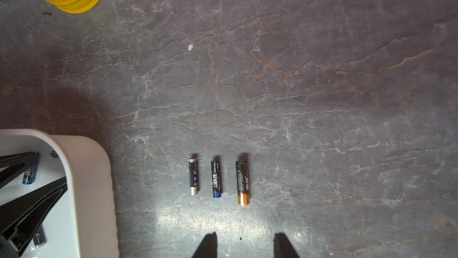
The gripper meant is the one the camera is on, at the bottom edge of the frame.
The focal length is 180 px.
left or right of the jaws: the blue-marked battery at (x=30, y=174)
left
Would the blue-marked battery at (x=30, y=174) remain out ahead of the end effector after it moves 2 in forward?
yes
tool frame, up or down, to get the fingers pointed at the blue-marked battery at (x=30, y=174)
down
